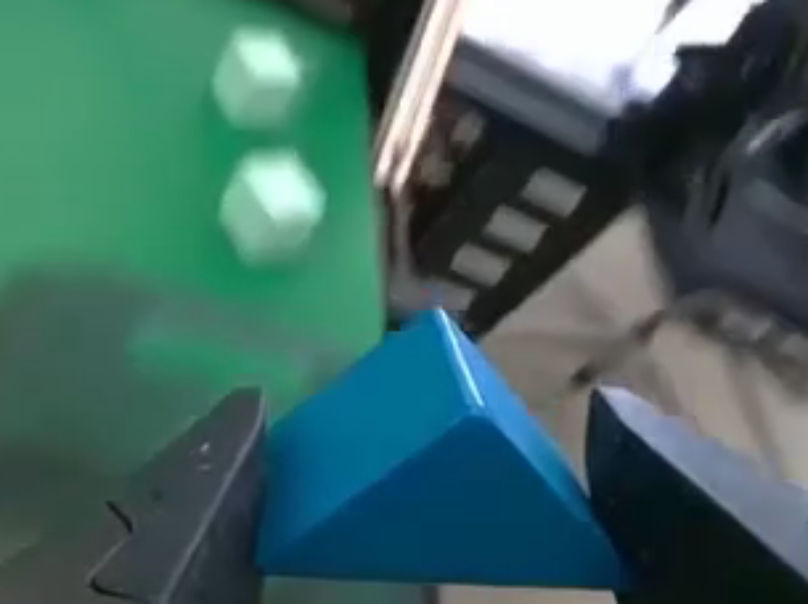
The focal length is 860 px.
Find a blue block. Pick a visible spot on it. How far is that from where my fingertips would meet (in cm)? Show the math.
Where the fingertips would meet: pixel (423, 436), depth ≈ 11.0 cm
Blue block: pixel (422, 480), depth ≈ 8.6 cm
Ahead = object depth - fingertip depth = 8.6 - 11.0 = -2.4 cm
Right of the fingertips ≈ -0.2 cm
Down from the fingertips ≈ 0.0 cm
Distance = sqrt(ahead^2 + right^2 + down^2) = sqrt((-2.4)^2 + (-0.2)^2 + 0.0^2) = 2.4 cm
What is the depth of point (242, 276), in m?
0.368
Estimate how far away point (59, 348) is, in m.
0.239
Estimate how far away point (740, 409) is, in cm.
204.8
